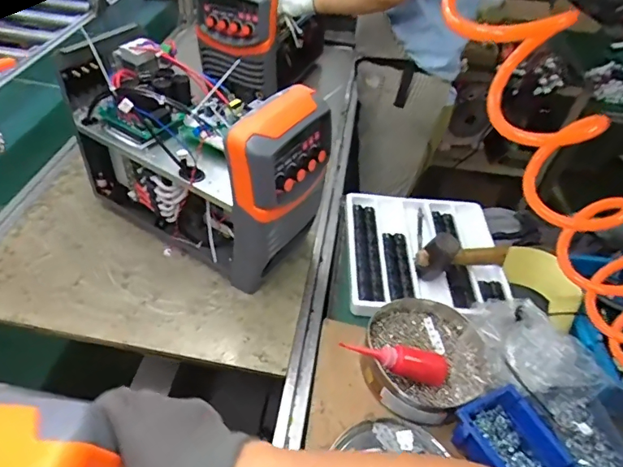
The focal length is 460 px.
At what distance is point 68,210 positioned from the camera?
0.953 metres

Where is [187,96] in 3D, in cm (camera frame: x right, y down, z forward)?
(-23.0, -25.3, 84.4)

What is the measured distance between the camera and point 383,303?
80.7cm

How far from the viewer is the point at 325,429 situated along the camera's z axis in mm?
659

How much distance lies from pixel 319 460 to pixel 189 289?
55.5cm

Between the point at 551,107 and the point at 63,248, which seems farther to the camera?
the point at 551,107

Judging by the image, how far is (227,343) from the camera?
30.61 inches

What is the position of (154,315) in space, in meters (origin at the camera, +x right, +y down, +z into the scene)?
(-0.277, 0.145, 0.797)

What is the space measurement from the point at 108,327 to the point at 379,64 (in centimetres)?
97.1

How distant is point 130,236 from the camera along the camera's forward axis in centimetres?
92.4

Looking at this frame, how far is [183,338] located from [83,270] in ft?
0.832

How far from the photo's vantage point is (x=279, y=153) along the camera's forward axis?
658 millimetres

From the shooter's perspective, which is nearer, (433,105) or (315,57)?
(433,105)

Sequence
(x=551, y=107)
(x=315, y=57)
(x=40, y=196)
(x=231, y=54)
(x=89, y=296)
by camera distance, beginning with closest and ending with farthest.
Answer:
(x=89, y=296), (x=40, y=196), (x=231, y=54), (x=315, y=57), (x=551, y=107)

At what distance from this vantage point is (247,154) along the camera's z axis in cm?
64.1

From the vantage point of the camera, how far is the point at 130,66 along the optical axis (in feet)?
2.816

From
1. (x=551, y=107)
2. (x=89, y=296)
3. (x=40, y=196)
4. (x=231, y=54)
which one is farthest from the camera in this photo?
(x=551, y=107)

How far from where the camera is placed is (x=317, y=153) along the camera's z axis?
2.466 ft

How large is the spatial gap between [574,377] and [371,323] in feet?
1.032

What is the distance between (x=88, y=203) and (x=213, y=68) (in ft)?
1.672

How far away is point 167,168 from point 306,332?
0.373 metres

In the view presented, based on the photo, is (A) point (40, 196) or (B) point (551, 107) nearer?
(A) point (40, 196)

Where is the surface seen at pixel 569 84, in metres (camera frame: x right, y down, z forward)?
(0.992, -0.574, 1.801)
